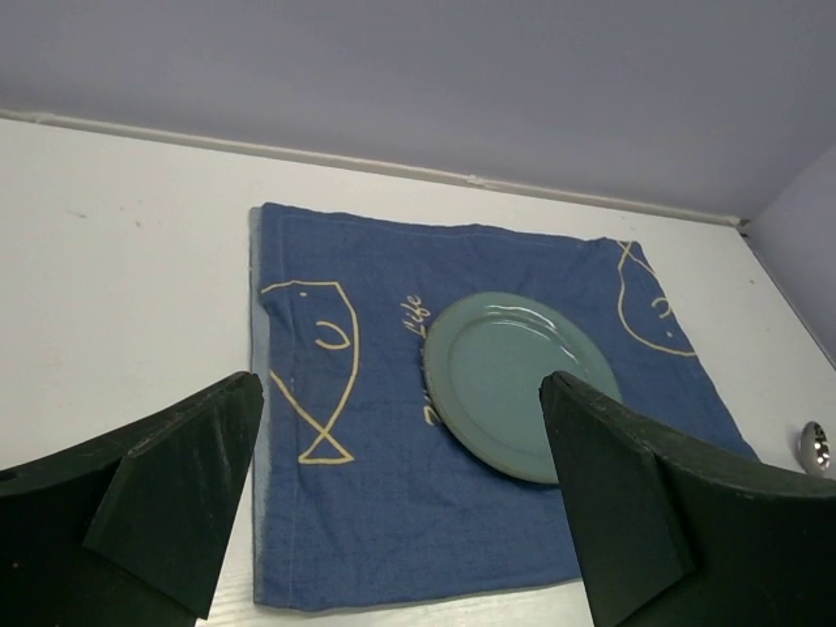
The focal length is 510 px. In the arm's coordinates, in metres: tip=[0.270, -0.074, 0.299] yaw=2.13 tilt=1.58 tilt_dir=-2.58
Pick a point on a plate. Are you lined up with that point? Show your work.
Plate: pixel (494, 342)
Where the gripper would land if lowered vertically: (301, 586)
Gap right in the image ≈ 0.169 m
Gap up in the image ≈ 0.247 m
Image right, in the arm's axes = (cos(yaw), sin(yaw)) = (cos(2.13), sin(2.13)) = (-0.531, 0.848)
Image up, in the arm's axes = (-sin(yaw), cos(yaw)) = (-0.848, -0.531)
Move = gap right × image right + gap up × image up = 0.169 × (-0.531, 0.848) + 0.247 × (-0.848, -0.531) = (-0.299, 0.012) m
Goal = tip + move = (0.270, -0.074) + (-0.299, 0.012) = (-0.029, -0.062) m
Distance to move = √((-0.299)² + 0.012²) = 0.299 m
Lined up (within 0.02 m)? 0.299 ≥ 0.02, so no
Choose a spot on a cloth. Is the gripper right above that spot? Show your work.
Cloth: pixel (379, 510)
Where the gripper would land if lowered vertically: (301, 586)
Gap right in the image ≈ 0.054 m
Gap up in the image ≈ 0.060 m
Image right, in the arm's axes = (cos(yaw), sin(yaw)) = (cos(2.13), sin(2.13)) = (-0.531, 0.848)
Image up, in the arm's axes = (-sin(yaw), cos(yaw)) = (-0.848, -0.531)
Move = gap right × image right + gap up × image up = 0.054 × (-0.531, 0.848) + 0.060 × (-0.848, -0.531) = (-0.080, 0.014) m
Goal = tip + move = (0.270, -0.074) + (-0.080, 0.014) = (0.190, -0.060) m
Distance to move = √((-0.080)² + 0.014²) = 0.081 m
Lined up (within 0.02 m)? 0.081 ≥ 0.02, so no
